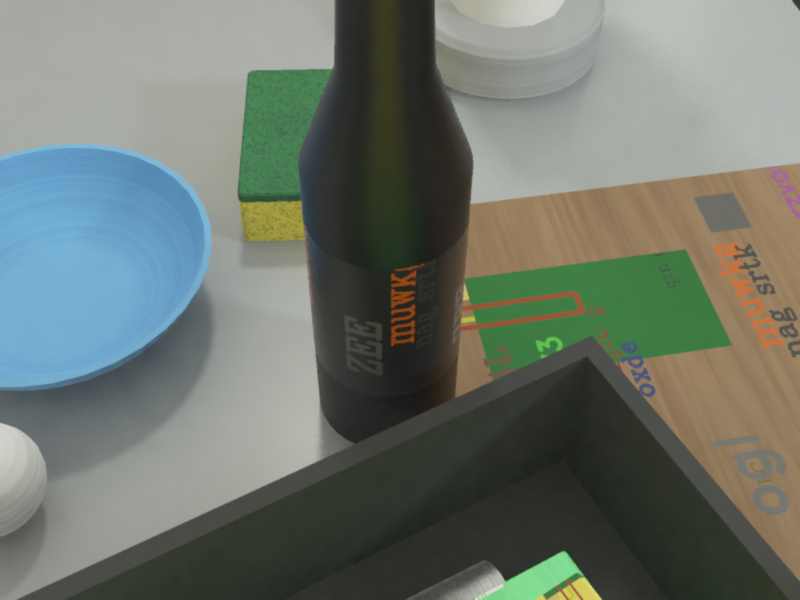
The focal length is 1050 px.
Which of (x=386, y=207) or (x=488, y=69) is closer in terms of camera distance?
(x=386, y=207)

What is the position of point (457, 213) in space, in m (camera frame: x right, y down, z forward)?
(0.019, -0.029, 0.355)

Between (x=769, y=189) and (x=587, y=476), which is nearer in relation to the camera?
(x=587, y=476)

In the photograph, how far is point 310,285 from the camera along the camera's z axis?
395 millimetres

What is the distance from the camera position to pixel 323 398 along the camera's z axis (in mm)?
446

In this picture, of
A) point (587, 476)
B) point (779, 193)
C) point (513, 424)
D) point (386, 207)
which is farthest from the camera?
point (779, 193)

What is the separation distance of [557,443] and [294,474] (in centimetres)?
12.3

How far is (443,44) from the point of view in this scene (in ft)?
1.904

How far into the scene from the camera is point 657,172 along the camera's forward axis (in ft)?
1.837

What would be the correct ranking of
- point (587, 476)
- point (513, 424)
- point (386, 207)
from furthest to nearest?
point (587, 476) > point (513, 424) > point (386, 207)

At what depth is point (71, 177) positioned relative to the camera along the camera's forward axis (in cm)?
52.1

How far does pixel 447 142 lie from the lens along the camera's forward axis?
1.108 ft

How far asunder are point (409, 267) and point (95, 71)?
33.4 cm

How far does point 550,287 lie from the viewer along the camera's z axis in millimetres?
505

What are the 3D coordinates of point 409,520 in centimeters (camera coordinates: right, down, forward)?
(0.4, 8.5, 40.7)

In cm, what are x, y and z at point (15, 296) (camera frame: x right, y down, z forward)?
(-18.1, -0.2, 49.7)

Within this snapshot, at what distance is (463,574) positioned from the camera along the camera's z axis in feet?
1.255

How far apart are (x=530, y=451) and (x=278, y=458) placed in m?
0.107

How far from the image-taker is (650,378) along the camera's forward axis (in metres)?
0.471

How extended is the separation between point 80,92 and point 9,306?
162mm

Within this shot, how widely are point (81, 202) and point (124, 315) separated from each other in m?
0.071

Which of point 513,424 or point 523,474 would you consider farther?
point 523,474

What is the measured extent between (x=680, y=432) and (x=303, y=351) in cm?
17.1
